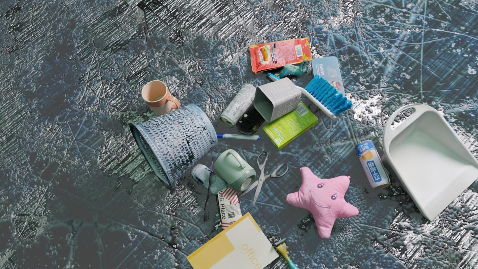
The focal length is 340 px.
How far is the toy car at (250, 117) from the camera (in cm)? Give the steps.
Edge pixels: (258, 112), (239, 132)
Actual size ≈ 8.8 cm
Size in pixels = sqrt((258 - 239)^2 + (132 - 112)^2) = 28 px
Depth = focal length * actual size / size in pixels = 340 * 8.8 / 28 = 106.9 cm
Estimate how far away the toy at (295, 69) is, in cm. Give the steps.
Edge pixels: (279, 73), (306, 66)
Actual size ≈ 9.3 cm
Size in pixels = sqrt((306 - 279)^2 + (73 - 66)^2) = 28 px
Depth = focal length * actual size / size in pixels = 340 * 9.3 / 28 = 112.9 cm
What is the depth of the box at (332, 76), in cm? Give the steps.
Edge pixels: (334, 56), (343, 96)
Actual size ≈ 13.1 cm
Size in pixels = sqrt((343 - 334)^2 + (96 - 56)^2) = 41 px
Depth = focal length * actual size / size in pixels = 340 * 13.1 / 41 = 108.6 cm
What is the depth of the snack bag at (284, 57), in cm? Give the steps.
Edge pixels: (250, 59), (310, 51)
Actual size ≈ 20.7 cm
Size in pixels = sqrt((310 - 250)^2 + (59 - 51)^2) = 61 px
Depth = focal length * actual size / size in pixels = 340 * 20.7 / 61 = 115.4 cm
